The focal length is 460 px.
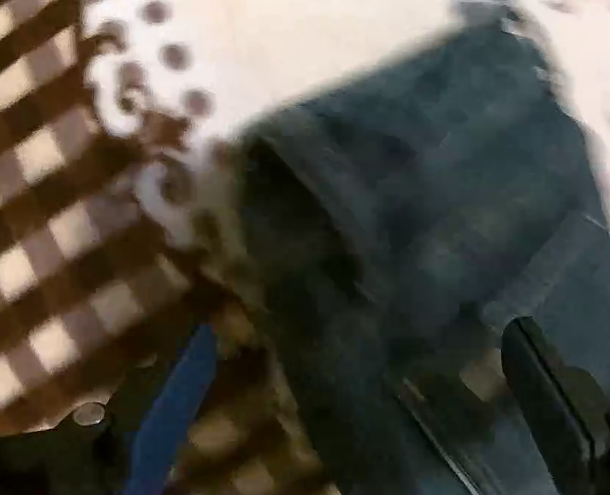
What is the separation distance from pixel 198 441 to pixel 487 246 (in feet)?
0.411

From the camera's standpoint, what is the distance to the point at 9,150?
127mm

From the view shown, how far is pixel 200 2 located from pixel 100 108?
0.175 feet

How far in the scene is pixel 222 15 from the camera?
0.477 feet

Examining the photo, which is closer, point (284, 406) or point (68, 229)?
point (68, 229)

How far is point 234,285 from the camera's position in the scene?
0.150 meters

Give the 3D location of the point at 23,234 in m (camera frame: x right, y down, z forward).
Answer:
(-0.096, -0.001, 0.130)

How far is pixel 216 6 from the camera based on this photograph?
5.70 inches

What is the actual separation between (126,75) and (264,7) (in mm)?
58

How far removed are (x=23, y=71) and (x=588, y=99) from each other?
272mm

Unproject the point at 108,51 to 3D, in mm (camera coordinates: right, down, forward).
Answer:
(-71, -66, 135)

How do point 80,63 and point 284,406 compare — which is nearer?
point 80,63

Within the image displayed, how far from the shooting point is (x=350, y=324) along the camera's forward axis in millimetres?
135

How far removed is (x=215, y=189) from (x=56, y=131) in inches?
2.37

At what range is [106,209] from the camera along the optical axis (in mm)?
138

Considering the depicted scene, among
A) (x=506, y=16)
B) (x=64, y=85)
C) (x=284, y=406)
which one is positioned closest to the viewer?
(x=64, y=85)

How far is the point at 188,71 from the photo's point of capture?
143mm

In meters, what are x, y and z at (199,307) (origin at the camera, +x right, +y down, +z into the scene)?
(-0.036, 0.021, 0.147)

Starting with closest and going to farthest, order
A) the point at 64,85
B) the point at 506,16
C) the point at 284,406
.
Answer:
the point at 64,85
the point at 284,406
the point at 506,16

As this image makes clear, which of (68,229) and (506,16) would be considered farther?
(506,16)

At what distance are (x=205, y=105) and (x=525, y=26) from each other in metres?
0.166

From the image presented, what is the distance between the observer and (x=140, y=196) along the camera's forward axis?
0.461ft

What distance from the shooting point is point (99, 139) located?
0.136 metres
